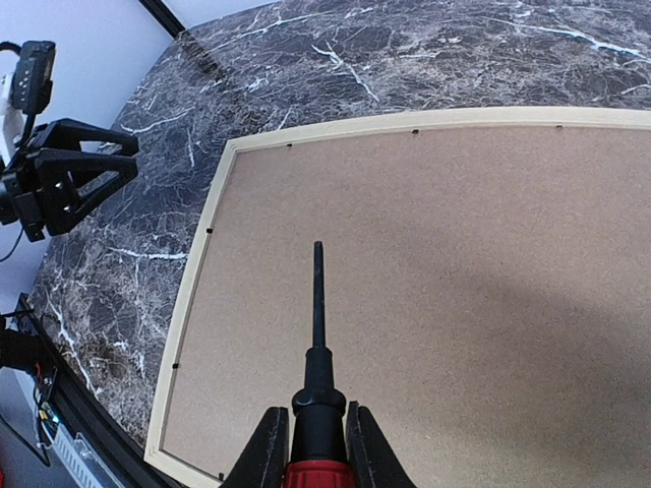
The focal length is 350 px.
1. Which is the more faraway one, the spot at pixel (185, 329) or the spot at pixel (564, 181)?
1: the spot at pixel (185, 329)
2: the spot at pixel (564, 181)
1
2. which of the spot at pixel (267, 216) and the spot at pixel (144, 306) does the camera see from farther away
1: the spot at pixel (267, 216)
2: the spot at pixel (144, 306)
2
3. distance from camera to the spot at pixel (93, 394)?
1: 34.4 centimeters
2: 21.3 centimeters
1
4. Of the two, the spot at pixel (171, 153) and the spot at pixel (421, 146), which one is farther back?
1: the spot at pixel (171, 153)
2: the spot at pixel (421, 146)
1
5. what's the real distance the spot at pixel (564, 181) to the spot at pixel (144, 306)
1: 163.1 centimeters
2: 42.0 centimeters
3: 21.3 centimeters
4: 82.7 centimeters
2
6. Checking: how far is the spot at pixel (93, 394) from the spot at pixel (185, 329)?
1: 71.6 centimeters
2: 37.9 centimeters
3: 135.1 centimeters
4: 20.1 centimeters
4
